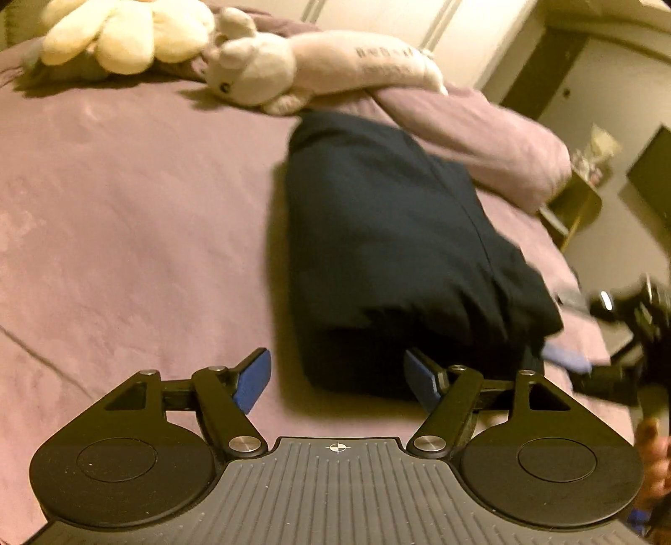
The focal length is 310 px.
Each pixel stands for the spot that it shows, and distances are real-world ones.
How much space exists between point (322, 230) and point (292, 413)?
5.28 inches

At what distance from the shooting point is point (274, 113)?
1.863 feet

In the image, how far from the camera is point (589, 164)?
155.4 centimetres

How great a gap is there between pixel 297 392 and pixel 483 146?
0.694m

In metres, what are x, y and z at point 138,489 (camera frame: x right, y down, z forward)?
(-0.038, 0.040, 0.041)

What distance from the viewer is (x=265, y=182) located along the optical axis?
389 mm

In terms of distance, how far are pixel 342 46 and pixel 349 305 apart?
0.603 metres

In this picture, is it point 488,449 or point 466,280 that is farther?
point 466,280

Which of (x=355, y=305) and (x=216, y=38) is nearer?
(x=355, y=305)

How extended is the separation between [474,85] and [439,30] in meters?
0.481

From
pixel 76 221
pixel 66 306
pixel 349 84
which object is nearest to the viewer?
pixel 66 306

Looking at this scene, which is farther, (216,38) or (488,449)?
(216,38)

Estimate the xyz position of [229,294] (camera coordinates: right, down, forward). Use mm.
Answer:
(-89, 13, 255)

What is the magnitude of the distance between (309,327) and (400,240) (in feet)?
0.274

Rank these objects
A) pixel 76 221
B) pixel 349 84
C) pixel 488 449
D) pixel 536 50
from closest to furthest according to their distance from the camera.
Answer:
pixel 488 449 → pixel 76 221 → pixel 349 84 → pixel 536 50

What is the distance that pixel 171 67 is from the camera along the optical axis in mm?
533

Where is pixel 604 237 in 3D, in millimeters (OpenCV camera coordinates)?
(1905, -295, 1624)

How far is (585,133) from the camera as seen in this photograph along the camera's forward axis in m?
1.869

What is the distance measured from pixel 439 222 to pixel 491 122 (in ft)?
2.051

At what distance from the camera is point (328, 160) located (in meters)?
0.283

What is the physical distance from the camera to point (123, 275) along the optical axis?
223mm

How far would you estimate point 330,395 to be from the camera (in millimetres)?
226

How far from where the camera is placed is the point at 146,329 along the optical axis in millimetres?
204
